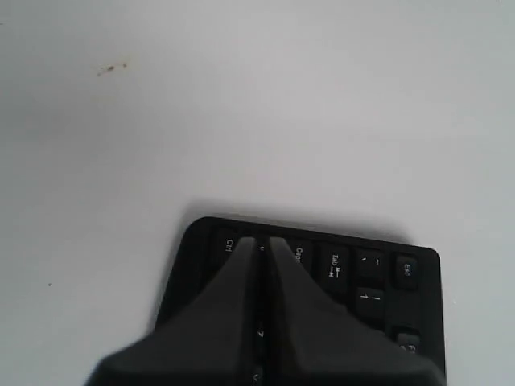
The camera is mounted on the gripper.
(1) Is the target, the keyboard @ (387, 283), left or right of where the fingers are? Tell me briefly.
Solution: I'd say right.
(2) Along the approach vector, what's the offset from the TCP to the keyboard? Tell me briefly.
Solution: 7.3 cm forward.
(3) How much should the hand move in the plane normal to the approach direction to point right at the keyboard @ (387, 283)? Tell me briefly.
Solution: Shift 6.7 cm right and 5.1 cm down.
